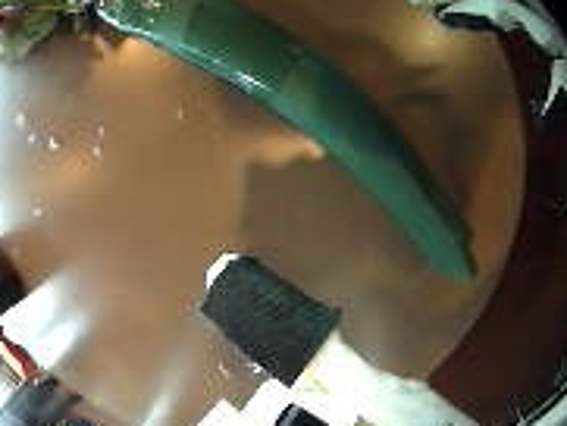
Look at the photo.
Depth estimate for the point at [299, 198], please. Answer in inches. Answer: about 5.8 inches
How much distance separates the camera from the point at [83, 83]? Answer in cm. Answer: about 12.5 centimetres
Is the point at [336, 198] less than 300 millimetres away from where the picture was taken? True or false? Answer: true
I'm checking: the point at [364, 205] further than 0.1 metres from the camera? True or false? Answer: true
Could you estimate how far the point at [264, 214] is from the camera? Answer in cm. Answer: about 15.1 centimetres
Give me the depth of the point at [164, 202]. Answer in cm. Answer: about 15.1 centimetres
